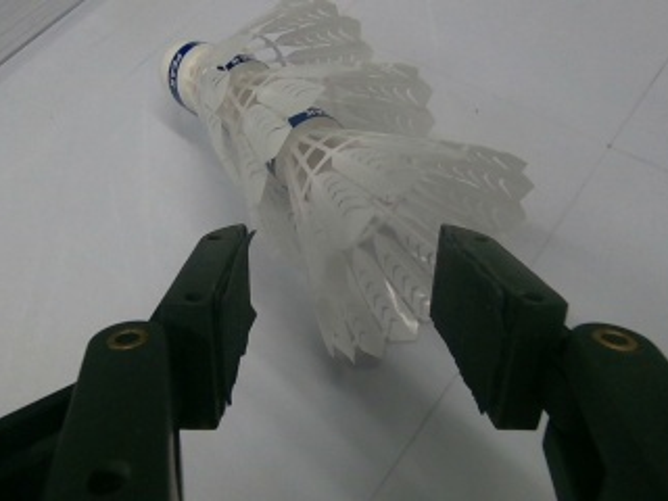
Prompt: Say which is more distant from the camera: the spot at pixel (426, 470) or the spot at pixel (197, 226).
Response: The farther one is the spot at pixel (197, 226).

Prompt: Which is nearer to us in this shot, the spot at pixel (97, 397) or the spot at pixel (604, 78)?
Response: Looks like the spot at pixel (97, 397).

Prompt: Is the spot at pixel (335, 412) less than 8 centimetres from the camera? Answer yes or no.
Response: no

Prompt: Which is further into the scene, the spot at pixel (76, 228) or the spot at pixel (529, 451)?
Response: The spot at pixel (76, 228) is the more distant one.

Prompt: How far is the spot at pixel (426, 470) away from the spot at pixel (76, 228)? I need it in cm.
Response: Just about 14.4 centimetres.

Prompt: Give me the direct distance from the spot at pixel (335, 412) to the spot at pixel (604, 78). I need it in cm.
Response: About 15.3 centimetres apart.

